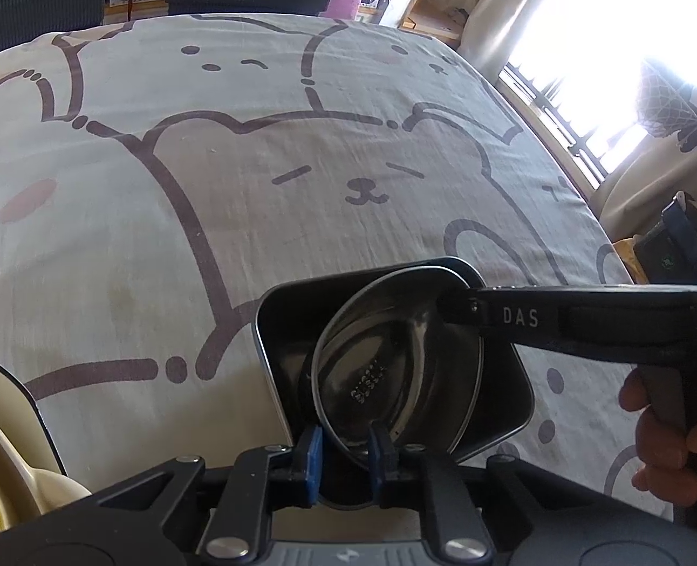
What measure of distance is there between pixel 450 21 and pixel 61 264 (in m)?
3.020

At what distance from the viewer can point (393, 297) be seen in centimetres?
19.3

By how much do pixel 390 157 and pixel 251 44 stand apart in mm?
214

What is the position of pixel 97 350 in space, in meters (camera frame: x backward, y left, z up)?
(-0.184, 0.135, -0.032)

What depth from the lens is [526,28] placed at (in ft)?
6.927

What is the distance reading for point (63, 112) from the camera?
0.847ft

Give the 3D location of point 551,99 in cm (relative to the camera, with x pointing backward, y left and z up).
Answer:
(-229.6, -135.6, 129.2)

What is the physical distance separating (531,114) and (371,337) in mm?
2680

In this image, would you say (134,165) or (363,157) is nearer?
(134,165)

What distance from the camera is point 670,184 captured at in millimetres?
1468

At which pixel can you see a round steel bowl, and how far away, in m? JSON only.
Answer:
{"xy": [395, 369], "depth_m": 0.190}

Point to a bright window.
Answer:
(643,25)

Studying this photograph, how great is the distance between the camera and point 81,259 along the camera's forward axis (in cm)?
20.6

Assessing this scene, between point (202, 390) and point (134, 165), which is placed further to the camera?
point (134, 165)

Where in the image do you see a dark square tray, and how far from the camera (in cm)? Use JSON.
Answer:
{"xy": [288, 315], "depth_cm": 17.5}

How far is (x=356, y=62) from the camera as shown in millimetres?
423

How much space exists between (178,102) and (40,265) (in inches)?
7.15

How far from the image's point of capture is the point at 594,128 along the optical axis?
6.789ft

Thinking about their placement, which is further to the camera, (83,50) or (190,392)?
(83,50)

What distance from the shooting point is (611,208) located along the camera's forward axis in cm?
185.3
